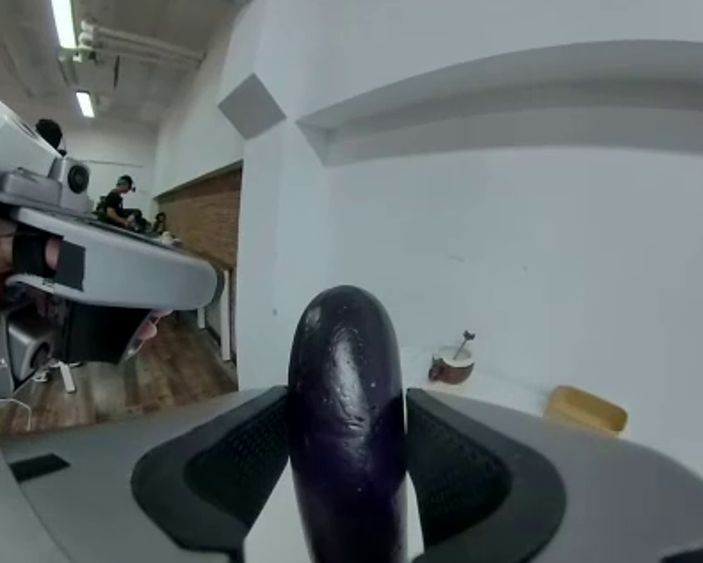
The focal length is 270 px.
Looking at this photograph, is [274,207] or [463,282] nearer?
[463,282]

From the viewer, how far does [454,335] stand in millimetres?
741

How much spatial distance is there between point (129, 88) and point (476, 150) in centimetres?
583.8

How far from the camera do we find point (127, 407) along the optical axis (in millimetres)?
1359

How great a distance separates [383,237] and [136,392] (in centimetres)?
195.2

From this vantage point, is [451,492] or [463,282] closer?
[451,492]

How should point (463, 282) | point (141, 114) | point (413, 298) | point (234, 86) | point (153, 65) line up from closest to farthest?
point (463, 282)
point (413, 298)
point (234, 86)
point (153, 65)
point (141, 114)

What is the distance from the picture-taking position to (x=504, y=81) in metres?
0.511

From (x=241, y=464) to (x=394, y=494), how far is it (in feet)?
0.211

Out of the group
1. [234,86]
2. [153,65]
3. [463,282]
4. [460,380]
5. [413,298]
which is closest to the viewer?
[460,380]

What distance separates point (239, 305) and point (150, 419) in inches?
56.08

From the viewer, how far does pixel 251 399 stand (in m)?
0.097

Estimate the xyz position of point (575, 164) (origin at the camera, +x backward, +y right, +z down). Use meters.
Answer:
(-0.473, 0.514, -0.255)

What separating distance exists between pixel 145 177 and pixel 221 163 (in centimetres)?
545.7

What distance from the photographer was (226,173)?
78.12 inches

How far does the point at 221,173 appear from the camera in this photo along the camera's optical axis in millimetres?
2005

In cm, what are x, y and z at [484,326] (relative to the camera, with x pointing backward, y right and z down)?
(-67.6, 35.6, 12.5)

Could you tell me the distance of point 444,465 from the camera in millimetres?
79

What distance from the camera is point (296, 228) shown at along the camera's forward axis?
41.81 inches

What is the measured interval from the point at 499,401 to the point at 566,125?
66.3 cm

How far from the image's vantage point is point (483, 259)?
0.664 meters

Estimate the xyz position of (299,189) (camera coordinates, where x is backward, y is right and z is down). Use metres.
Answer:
(-1.036, -0.210, -0.371)
